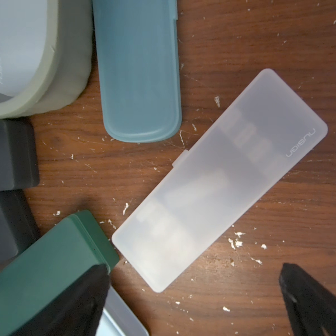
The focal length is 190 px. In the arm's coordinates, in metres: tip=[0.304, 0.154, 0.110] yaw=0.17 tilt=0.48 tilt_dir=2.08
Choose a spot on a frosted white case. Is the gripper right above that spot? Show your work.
Frosted white case: at (220, 177)
Where the gripper would land: (199, 228)
Offset right in the picture ≈ 0.019 m
Offset up in the picture ≈ 0.043 m
Picture right, in the arm's axes = (cos(yaw), sin(yaw)) = (cos(0.17), sin(0.17)) = (0.986, 0.169)
Picture up, in the arm's axes = (-sin(yaw), cos(yaw)) = (-0.169, 0.986)
Move = offset right · picture right + offset up · picture up = 0.019 · (0.986, 0.169) + 0.043 · (-0.169, 0.986) = (0.011, 0.046) m
Target = tip + move = (0.304, 0.154) + (0.011, 0.046) = (0.315, 0.200) m
Length of the move = √(0.011² + 0.046²) = 0.047 m
Lined up (within 0.02 m)? 0.047 ≥ 0.02, so no
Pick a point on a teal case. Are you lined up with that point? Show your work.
Teal case: at (139, 73)
Where the gripper would land: (199, 228)
Offset right in the picture ≈ -0.057 m
Offset up in the picture ≈ 0.131 m
Picture right, in the arm's axes = (cos(yaw), sin(yaw)) = (cos(0.17), sin(0.17)) = (0.986, 0.169)
Picture up, in the arm's axes = (-sin(yaw), cos(yaw)) = (-0.169, 0.986)
Move = offset right · picture right + offset up · picture up = -0.057 · (0.986, 0.169) + 0.131 · (-0.169, 0.986) = (-0.078, 0.120) m
Target = tip + move = (0.304, 0.154) + (-0.078, 0.120) = (0.226, 0.274) m
Length of the move = √((-0.078)² + 0.120²) = 0.143 m
Lined up (within 0.02 m)? 0.143 ≥ 0.02, so no
